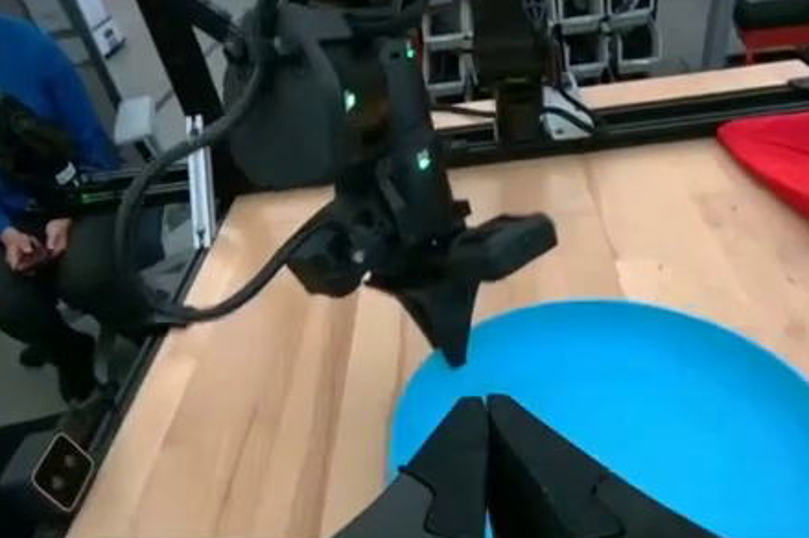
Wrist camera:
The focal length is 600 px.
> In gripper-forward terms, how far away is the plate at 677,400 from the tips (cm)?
around 24.9 centimetres
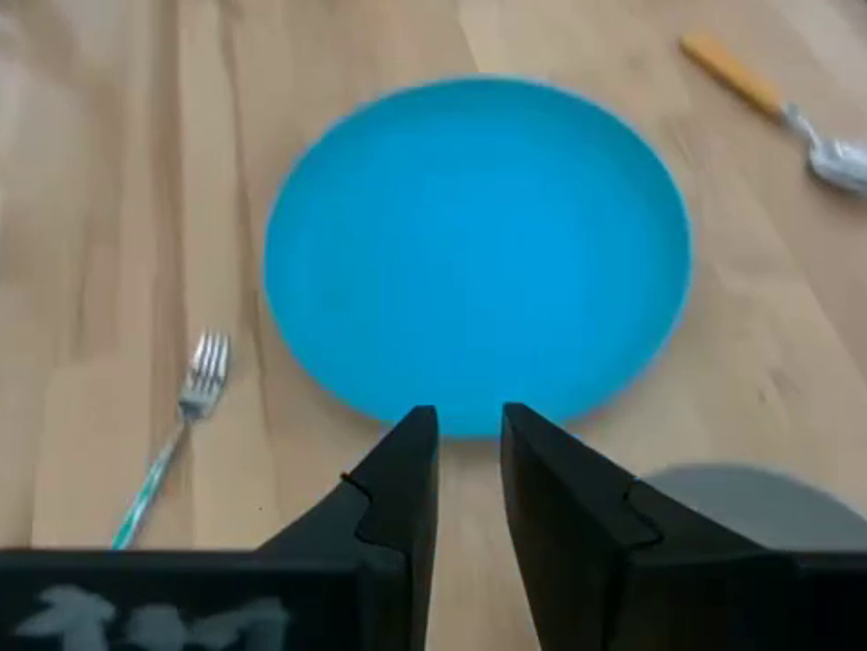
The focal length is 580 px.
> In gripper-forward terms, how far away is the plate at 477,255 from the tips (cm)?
around 25.1 centimetres
